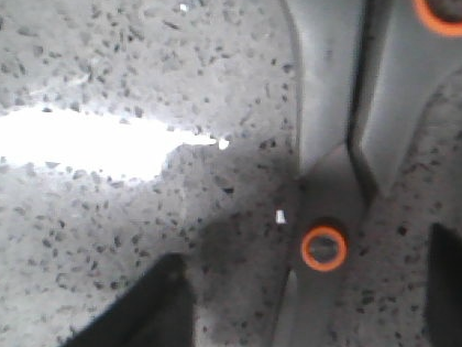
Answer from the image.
Prompt: On which side, left or right, of the fingers is the scissors near column 361, row 100?
Response: Right.

Prompt: In image space from the wrist cam, does the gripper go up or down toward the scissors near column 361, row 100?
Response: Up.

